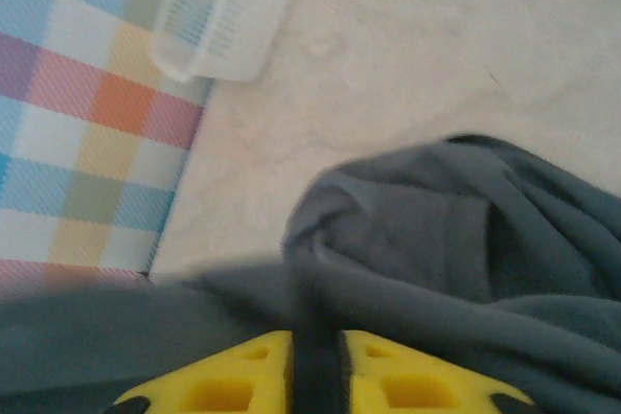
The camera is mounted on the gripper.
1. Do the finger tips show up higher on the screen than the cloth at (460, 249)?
no
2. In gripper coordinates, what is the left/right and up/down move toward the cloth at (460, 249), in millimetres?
right 90; down 68
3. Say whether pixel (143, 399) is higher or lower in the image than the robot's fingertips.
lower
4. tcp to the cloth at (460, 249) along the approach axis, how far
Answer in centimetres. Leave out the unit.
14.6
